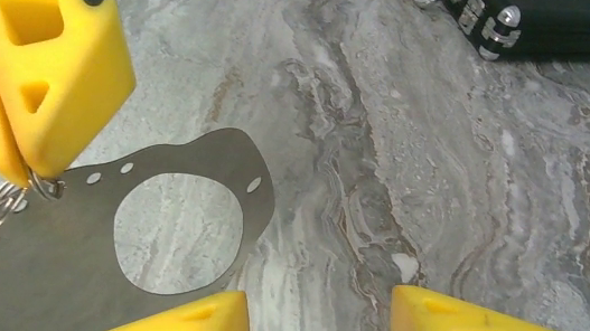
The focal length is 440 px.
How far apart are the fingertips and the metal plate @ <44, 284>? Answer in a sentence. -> Measured from the fingertips, the metal plate @ <44, 284> is 22.5 cm away.
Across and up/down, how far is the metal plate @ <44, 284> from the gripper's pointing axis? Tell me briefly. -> The gripper should go 15.7 cm left and 10.7 cm down.
